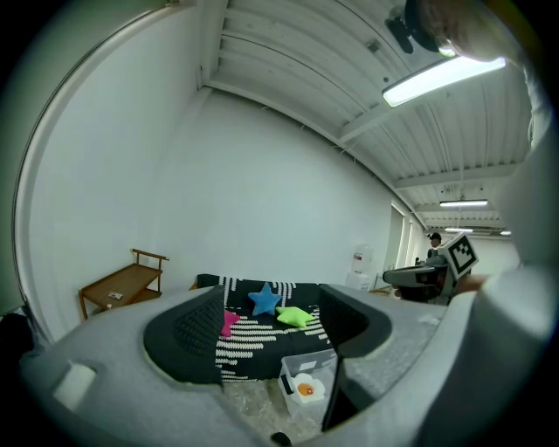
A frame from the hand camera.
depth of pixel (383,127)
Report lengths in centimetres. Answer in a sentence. The depth is 135 cm.
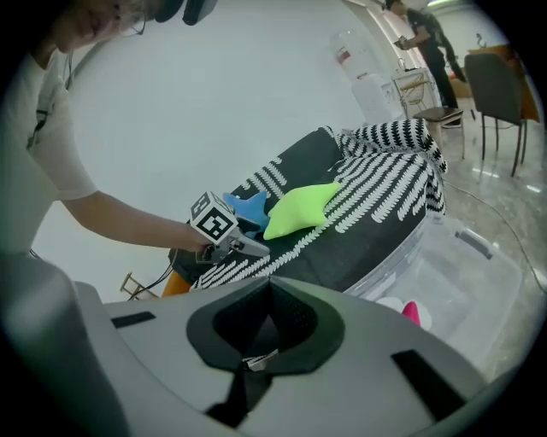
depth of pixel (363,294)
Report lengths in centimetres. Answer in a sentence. The depth is 37 cm.
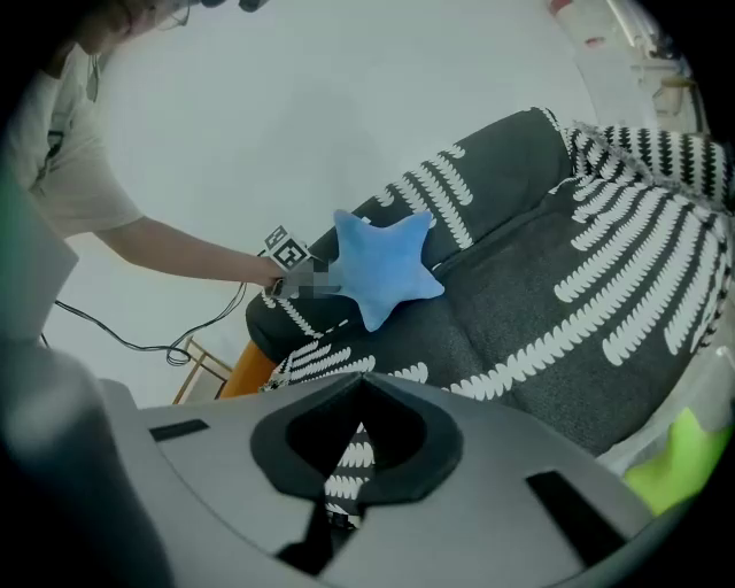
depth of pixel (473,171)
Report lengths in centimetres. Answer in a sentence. The depth is 41 cm.
